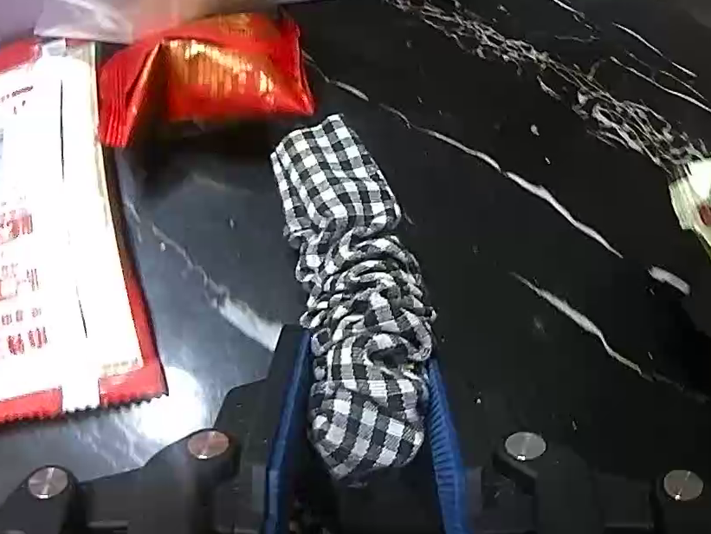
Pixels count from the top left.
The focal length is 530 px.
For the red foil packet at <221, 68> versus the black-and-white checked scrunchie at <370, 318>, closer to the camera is the black-and-white checked scrunchie.
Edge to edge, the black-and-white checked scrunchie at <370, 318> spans 2.6 centimeters.
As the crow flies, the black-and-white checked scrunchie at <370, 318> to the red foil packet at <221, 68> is 8.0 centimeters.
